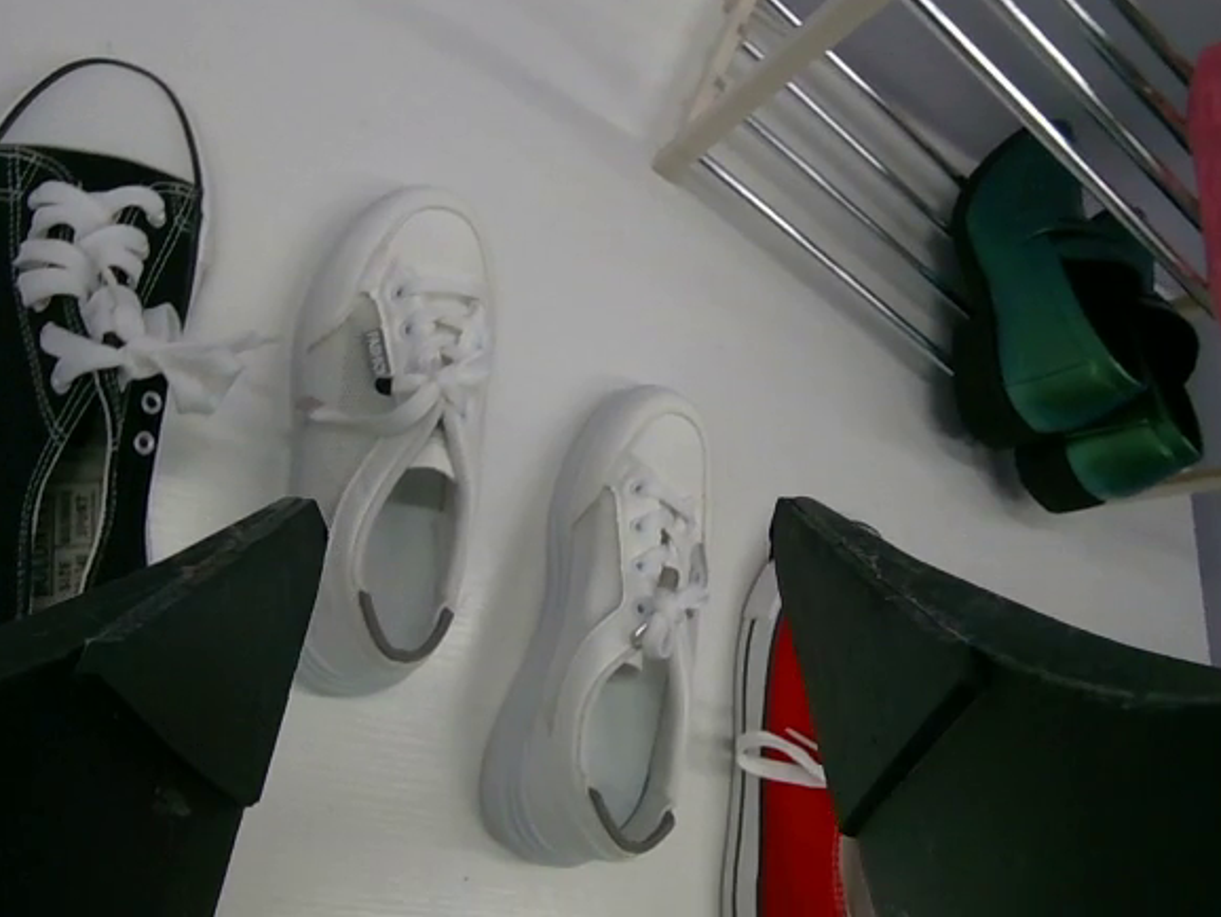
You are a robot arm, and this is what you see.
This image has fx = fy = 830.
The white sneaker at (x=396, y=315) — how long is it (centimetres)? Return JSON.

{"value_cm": 22.6}

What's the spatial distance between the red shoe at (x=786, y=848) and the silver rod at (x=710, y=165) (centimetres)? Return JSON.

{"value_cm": 39.6}

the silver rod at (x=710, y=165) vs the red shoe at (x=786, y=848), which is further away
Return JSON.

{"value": "silver rod"}

